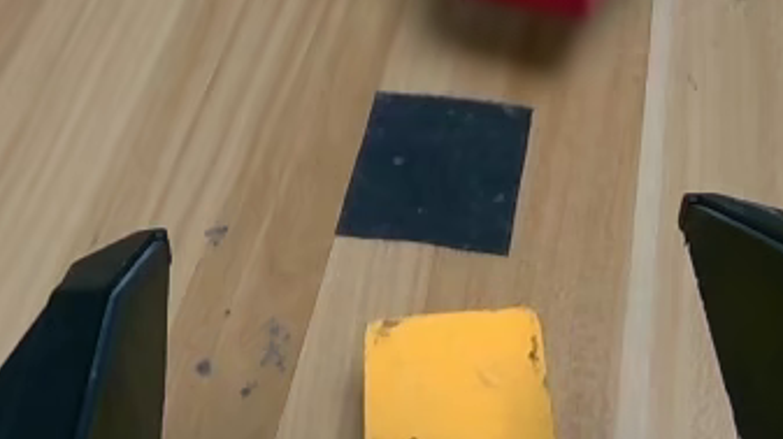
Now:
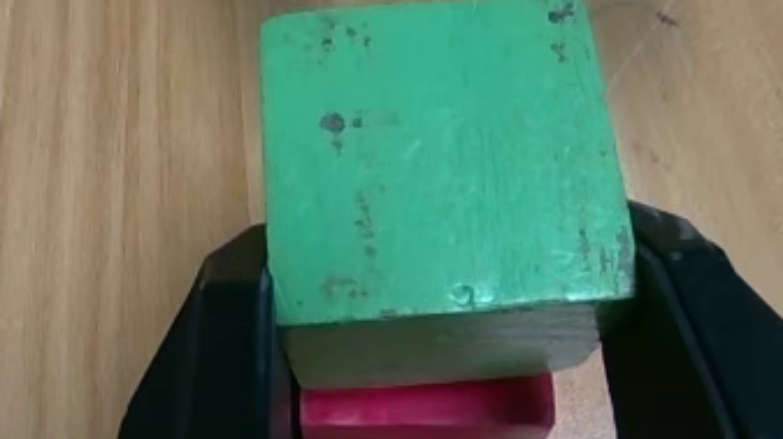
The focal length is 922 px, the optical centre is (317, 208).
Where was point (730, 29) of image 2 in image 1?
out of view
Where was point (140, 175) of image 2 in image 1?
[324, 33]
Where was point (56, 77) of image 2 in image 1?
out of view
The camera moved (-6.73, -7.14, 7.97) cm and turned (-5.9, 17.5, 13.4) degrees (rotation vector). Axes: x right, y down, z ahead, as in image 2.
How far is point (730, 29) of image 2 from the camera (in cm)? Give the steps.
In image 1: out of view, so can't triangulate
Depth: about 22.7 cm
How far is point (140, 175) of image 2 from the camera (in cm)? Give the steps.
In image 1: (324, 33)
Lens distortion: small
Corrected for the turn = (324, 33) rotated by (5.9, -17.5, -13.4) degrees = (-24, -42)
Disparity in y = -42 - 175 = -217 px
Pixels from centre = -42 - 208 = -250 px
Depth = (focal length * move down - pixels from centre * move ahead) / disparity = (922 * (-7.14) - (-250) * 7.97) / (-217) = (-6583.08 - (-1992.5)) / (-217) = -4590.58 / (-217) = 21.2 cm
